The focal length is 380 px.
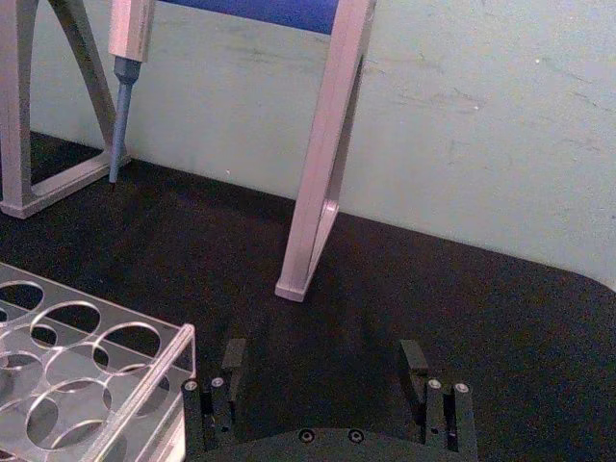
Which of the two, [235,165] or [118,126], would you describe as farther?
[235,165]

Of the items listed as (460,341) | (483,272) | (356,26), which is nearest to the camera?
(356,26)

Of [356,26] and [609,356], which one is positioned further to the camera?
[609,356]

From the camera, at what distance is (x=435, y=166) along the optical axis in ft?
1.38

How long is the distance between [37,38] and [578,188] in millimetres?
647

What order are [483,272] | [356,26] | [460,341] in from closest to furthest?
[356,26]
[460,341]
[483,272]

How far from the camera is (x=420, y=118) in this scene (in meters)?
0.40

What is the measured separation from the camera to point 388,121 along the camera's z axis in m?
0.41

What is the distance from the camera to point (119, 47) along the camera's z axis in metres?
0.27

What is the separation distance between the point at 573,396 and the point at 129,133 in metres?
0.55

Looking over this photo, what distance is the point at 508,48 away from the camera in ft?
1.15

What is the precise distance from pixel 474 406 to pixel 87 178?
43.8 centimetres

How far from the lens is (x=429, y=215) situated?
17.76 inches

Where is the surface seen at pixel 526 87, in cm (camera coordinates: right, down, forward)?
(21.4, -14.0, 36.4)

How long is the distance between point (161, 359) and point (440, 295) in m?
0.27

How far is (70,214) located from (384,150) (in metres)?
0.34

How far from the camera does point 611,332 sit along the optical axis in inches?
14.37

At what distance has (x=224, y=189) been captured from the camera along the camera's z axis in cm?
46.9

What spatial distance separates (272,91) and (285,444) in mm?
387

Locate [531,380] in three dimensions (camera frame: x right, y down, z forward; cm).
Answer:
(18.0, 11.9, 29.9)

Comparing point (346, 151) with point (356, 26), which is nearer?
point (356, 26)

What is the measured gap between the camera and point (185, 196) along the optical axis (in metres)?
0.44

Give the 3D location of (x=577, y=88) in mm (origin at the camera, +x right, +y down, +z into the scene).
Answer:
(258, -136, 355)
